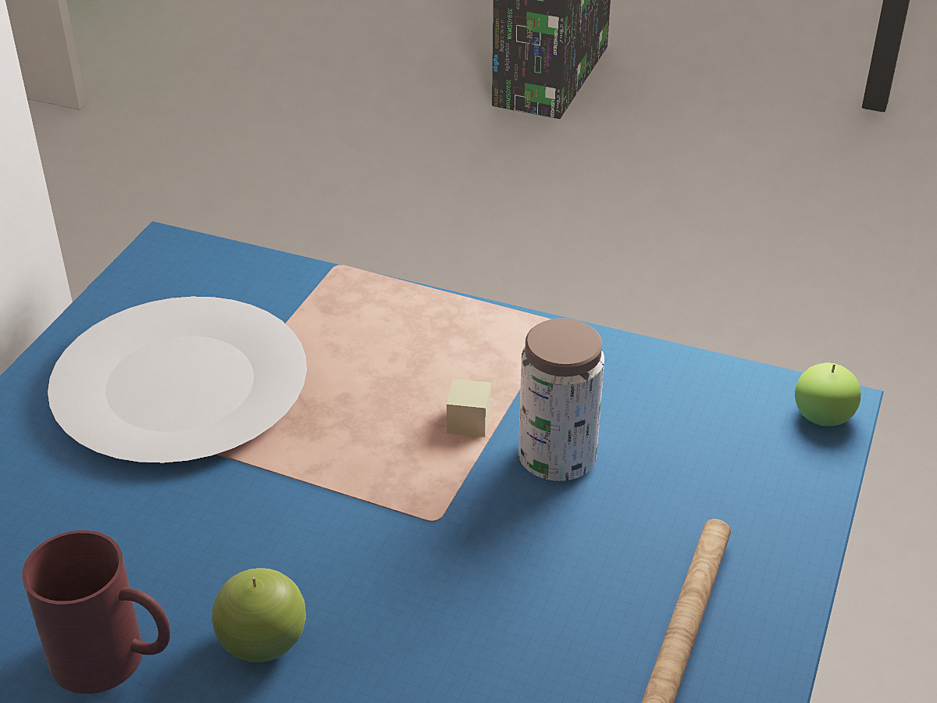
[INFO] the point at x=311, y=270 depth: 1.6 m
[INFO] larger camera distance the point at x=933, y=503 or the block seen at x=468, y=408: The point at x=933, y=503
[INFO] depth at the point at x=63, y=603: 1.1 m
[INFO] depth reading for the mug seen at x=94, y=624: 1.1 m
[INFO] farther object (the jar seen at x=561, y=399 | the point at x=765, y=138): The point at x=765, y=138
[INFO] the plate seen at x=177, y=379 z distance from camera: 1.5 m
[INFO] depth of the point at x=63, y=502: 1.3 m
